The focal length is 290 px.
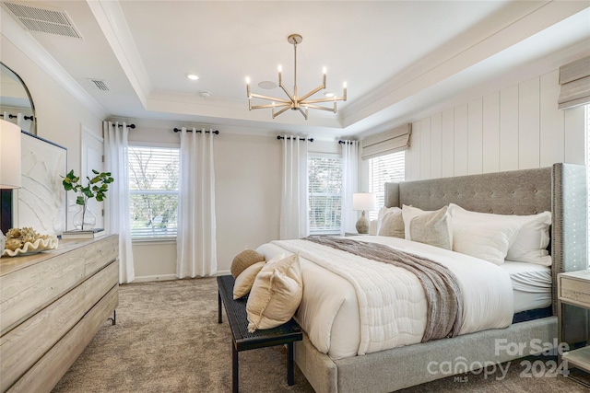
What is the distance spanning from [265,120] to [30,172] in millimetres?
2972

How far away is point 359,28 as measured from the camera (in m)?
2.53

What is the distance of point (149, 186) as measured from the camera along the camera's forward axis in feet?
15.1

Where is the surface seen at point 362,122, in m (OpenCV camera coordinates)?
(1.06, -1.15, 4.55)

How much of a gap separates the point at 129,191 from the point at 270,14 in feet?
11.2

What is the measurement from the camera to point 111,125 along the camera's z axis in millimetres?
4254

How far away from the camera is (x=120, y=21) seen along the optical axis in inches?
94.7

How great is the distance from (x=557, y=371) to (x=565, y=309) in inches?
17.5

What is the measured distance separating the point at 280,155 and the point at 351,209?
1699mm

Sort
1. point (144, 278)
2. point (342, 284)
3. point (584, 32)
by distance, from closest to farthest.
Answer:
point (342, 284)
point (584, 32)
point (144, 278)

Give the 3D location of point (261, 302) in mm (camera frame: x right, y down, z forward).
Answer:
(-207, 653, 1790)

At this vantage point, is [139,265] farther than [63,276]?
Yes

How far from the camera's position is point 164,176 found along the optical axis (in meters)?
4.66

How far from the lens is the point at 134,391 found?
1.90m

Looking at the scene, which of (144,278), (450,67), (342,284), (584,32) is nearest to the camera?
(342,284)

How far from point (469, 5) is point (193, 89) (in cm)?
322

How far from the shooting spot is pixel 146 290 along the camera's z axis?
406 cm

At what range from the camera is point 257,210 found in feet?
16.7

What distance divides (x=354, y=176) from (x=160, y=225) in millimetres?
3508

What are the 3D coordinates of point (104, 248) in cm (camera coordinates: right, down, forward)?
(-169, 46, 258)

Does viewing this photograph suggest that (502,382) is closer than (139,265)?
Yes

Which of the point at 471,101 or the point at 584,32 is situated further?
the point at 471,101

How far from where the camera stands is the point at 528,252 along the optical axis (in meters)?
2.41
